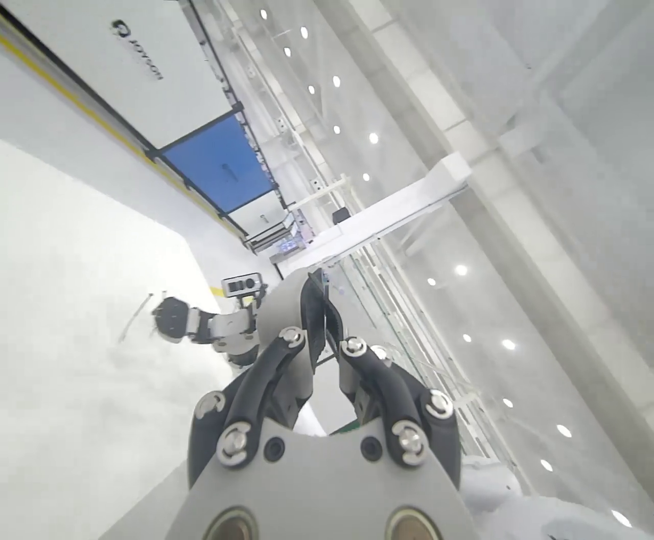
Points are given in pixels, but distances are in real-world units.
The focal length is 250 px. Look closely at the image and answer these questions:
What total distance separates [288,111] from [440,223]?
401.3cm

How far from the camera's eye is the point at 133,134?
187.8cm

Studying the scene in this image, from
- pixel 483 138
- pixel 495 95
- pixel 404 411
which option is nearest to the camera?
pixel 404 411

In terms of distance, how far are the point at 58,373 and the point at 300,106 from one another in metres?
6.256

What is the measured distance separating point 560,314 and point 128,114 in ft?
14.955

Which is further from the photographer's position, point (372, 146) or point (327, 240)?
point (372, 146)

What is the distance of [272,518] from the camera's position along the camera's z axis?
4.9cm

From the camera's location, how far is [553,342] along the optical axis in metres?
2.803

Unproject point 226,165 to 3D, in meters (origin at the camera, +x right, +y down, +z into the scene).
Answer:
(-1.083, -1.373, 2.633)

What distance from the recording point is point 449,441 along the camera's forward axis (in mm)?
62

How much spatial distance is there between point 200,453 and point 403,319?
543.2 cm

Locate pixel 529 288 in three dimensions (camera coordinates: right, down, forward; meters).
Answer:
(2.530, 0.015, 2.795)

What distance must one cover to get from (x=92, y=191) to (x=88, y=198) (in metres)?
0.029

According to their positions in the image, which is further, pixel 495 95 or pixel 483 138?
pixel 483 138

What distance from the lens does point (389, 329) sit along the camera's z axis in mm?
5335

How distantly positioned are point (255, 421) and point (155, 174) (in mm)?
2639

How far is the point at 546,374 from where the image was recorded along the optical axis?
3052 mm

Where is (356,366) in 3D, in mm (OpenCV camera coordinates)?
(12, 28, 81)

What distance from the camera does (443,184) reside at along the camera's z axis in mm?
2733

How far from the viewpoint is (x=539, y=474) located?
3804mm

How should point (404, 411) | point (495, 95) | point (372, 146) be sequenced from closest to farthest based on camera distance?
point (404, 411), point (495, 95), point (372, 146)

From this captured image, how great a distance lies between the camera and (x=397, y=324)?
5262mm

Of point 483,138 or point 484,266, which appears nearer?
point 483,138
